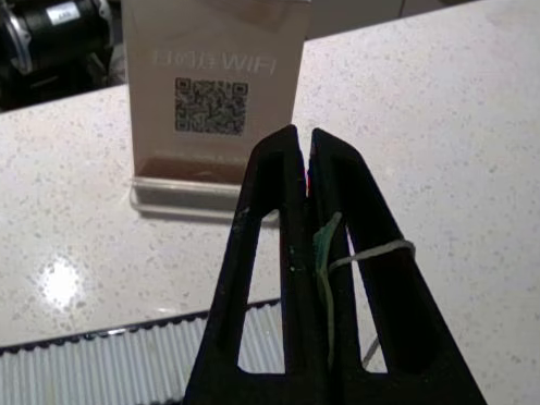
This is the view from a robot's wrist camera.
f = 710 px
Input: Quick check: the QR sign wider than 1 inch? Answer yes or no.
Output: Yes.
